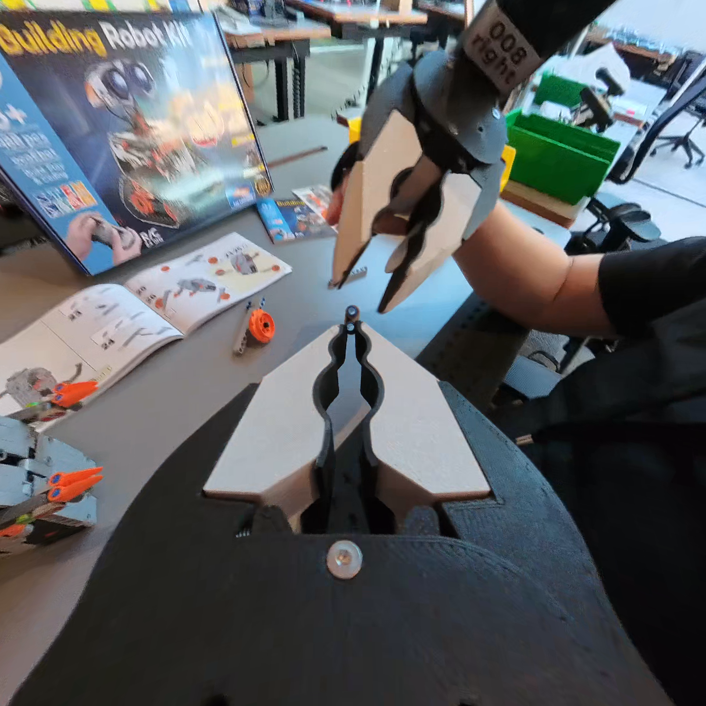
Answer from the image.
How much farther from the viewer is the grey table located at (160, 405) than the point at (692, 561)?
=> 0.137 m
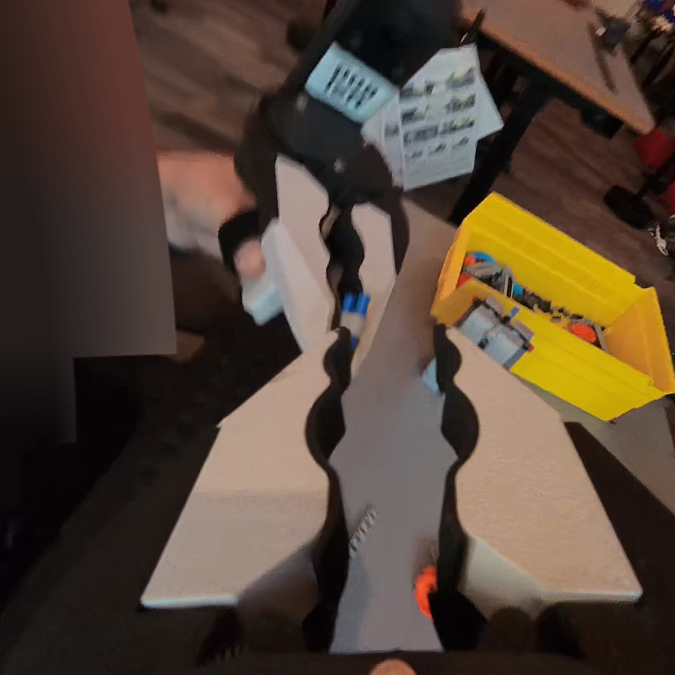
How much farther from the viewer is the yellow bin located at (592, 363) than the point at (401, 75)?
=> 0.258 m
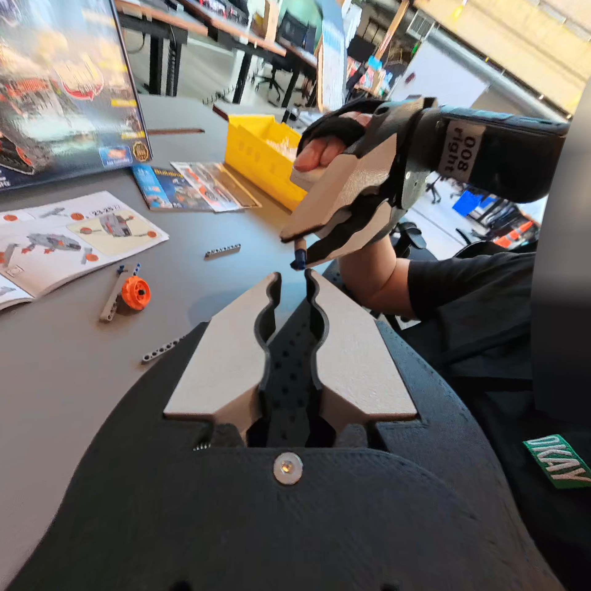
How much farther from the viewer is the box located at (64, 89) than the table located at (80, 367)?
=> 0.078 m
